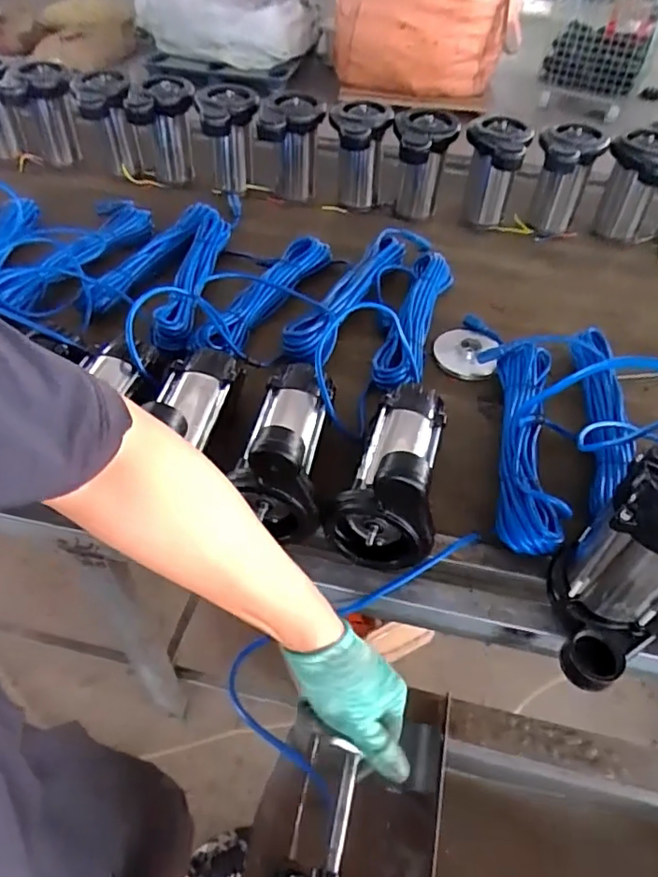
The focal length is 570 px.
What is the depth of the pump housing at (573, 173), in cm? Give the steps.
Edge pixels: (591, 126), (537, 236)
Actual size: about 24.0 cm
Size in pixels = sqrt((591 - 537)^2 + (236 - 126)^2) = 123 px
Distance = focal length * actual size / size in pixels = 570 * 24.0 / 123 = 111.2 cm
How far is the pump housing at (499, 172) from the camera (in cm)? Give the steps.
Edge pixels: (510, 117), (468, 225)
Actual size: about 23.0 cm
Size in pixels = sqrt((510 - 468)^2 + (225 - 117)^2) = 116 px
Distance = focal length * actual size / size in pixels = 570 * 23.0 / 116 = 113.0 cm
